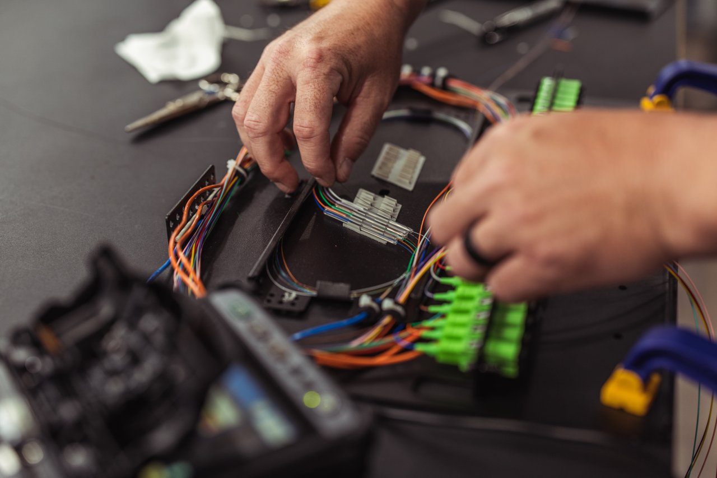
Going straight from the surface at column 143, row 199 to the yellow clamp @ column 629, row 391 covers 33.4 cm.
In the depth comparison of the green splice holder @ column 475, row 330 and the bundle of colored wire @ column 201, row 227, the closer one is the green splice holder.
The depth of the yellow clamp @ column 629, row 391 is 45.2 cm.
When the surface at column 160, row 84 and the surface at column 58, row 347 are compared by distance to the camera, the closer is the surface at column 58, row 347.
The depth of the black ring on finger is 44.3 cm.
